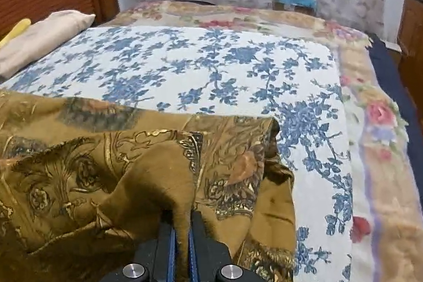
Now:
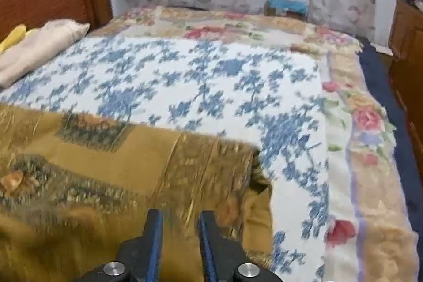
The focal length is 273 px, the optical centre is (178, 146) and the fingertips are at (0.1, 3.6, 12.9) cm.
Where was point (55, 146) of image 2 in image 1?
[57, 131]
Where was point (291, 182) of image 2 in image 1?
[312, 172]
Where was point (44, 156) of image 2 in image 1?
[46, 142]
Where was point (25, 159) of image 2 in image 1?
[24, 144]
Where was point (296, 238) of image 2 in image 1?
[321, 235]
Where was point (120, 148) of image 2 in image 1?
[129, 134]
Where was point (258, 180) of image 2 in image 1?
[278, 170]
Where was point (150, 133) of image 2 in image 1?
[160, 117]
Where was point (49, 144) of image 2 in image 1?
[51, 129]
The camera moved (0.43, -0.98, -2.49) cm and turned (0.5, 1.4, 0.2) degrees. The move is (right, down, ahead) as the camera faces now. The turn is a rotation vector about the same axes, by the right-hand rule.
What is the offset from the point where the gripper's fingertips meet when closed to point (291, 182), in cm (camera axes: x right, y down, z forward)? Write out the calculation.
In image 1: (312, 172)
Lens distortion: too large to triangulate
Estimated depth ≈ 25.4 cm
Right of the camera ≈ 11.2 cm
Down from the camera ≈ 3.5 cm
Offset = (right, down, depth) - fingertips = (11.2, 3.5, 25.4) - (0.1, 3.6, 12.9) = (11.1, -0.1, 12.5) cm
Between the fingers? no
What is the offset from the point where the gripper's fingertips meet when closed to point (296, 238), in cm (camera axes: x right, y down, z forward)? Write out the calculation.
In image 1: (321, 235)
Lens distortion: too large to triangulate
Estimated depth ≈ 20.9 cm
Right of the camera ≈ 10.1 cm
Down from the camera ≈ 7.9 cm
Offset = (right, down, depth) - fingertips = (10.1, 7.9, 20.9) - (0.1, 3.6, 12.9) = (10.0, 4.3, 8.0) cm
Between the fingers? no
